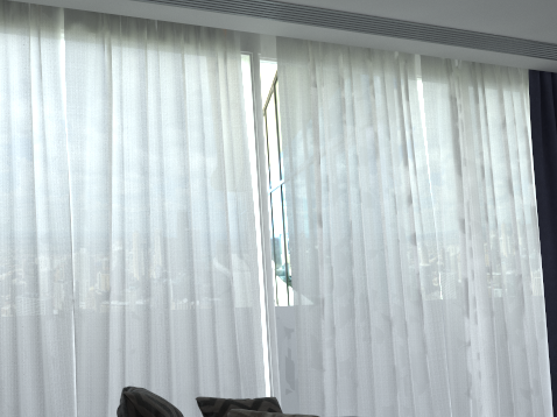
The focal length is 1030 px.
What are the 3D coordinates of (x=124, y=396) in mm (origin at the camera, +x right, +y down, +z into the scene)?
(-579, 703, 3851)

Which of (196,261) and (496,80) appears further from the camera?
(496,80)

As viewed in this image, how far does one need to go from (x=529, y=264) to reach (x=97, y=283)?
307 cm

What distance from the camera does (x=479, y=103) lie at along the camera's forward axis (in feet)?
22.2

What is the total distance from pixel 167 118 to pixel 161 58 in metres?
0.32

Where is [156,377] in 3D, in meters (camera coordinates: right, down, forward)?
(-0.61, 0.85, 5.16)

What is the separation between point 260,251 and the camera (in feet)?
18.8

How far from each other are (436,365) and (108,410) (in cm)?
217

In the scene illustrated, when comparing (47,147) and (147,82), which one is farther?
(147,82)

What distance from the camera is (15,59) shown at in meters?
4.89

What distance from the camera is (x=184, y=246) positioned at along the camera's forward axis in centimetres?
530

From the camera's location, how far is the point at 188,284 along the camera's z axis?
17.3 ft

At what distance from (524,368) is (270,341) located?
6.07ft

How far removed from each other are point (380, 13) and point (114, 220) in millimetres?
1769

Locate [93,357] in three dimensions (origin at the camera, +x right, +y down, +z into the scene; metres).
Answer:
(-0.89, 0.72, 4.96)

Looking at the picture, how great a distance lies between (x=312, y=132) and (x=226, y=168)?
1.89 ft

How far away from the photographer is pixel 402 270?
6.19 meters

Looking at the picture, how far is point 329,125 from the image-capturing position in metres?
6.00

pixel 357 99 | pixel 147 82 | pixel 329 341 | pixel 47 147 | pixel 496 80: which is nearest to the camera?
pixel 47 147

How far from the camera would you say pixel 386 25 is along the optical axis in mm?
5663

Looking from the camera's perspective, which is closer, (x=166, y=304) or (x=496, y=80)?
(x=166, y=304)

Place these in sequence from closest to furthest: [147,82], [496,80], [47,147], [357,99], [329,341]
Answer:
[47,147]
[147,82]
[329,341]
[357,99]
[496,80]

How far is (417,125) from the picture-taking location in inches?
251
